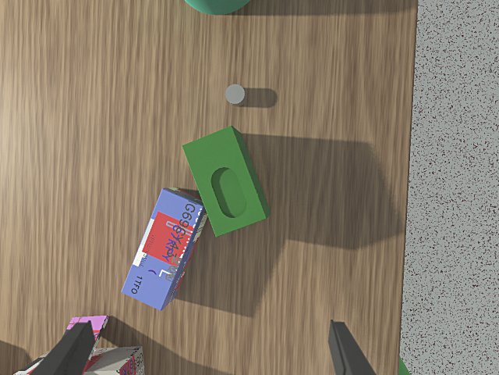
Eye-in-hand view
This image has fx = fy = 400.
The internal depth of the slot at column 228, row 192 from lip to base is 0.3 cm.
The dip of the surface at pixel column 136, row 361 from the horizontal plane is 90°.
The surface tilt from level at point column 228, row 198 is 0°.
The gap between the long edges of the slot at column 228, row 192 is 2.4 cm.
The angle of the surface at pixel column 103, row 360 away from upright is 0°.
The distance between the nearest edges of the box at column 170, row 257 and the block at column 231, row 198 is 0.5 cm.
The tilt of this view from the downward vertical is 7°.
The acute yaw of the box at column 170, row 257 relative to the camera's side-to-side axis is 67°.
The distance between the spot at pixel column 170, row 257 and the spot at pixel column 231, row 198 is 8.5 cm.
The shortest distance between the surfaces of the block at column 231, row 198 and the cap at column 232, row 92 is 2.7 cm.
